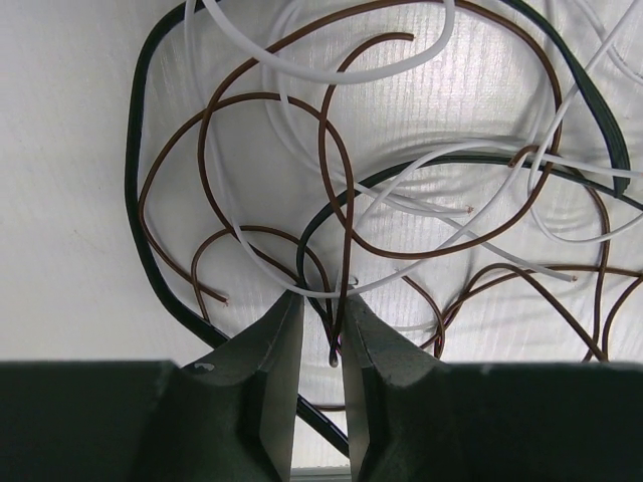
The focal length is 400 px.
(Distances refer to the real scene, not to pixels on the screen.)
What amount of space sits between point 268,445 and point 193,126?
3.73 inches

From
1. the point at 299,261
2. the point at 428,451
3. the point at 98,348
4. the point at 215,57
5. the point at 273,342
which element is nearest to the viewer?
the point at 428,451

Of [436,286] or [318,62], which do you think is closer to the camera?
[318,62]

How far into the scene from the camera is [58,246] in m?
0.140

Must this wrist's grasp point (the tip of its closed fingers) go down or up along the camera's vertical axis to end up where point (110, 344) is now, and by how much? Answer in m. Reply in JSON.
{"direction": "down", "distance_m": 0.020}

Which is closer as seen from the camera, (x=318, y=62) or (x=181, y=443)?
(x=181, y=443)

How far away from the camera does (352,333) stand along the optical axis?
0.319ft

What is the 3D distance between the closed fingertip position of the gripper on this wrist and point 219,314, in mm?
34

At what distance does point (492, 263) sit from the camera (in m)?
0.142

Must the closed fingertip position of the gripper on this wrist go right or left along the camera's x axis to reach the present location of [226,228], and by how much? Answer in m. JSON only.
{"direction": "left", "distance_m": 0.026}

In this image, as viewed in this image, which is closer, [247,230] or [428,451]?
[428,451]

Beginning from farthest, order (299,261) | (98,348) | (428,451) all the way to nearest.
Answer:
(98,348)
(299,261)
(428,451)

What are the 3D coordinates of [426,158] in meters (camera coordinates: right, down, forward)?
(0.037, -0.030, 0.121)

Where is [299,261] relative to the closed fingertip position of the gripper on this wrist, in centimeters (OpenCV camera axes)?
(-0.1, -1.4, -1.3)

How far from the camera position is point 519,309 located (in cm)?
15.2

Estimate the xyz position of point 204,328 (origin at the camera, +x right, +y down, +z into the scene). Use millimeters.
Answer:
(-39, 29, 151)

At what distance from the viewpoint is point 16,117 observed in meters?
0.119

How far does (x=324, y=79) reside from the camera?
0.103 meters

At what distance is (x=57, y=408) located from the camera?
0.032 m

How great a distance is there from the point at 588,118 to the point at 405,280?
7.8 cm

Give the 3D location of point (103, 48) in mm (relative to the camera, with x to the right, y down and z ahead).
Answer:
(-56, -58, 110)

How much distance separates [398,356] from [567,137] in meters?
0.095

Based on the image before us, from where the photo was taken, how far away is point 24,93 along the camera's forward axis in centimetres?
11.6

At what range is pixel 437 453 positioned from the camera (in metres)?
0.030

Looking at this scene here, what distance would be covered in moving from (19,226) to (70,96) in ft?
0.169

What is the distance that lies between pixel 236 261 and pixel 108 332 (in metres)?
0.064

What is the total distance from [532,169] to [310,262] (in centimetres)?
7.8
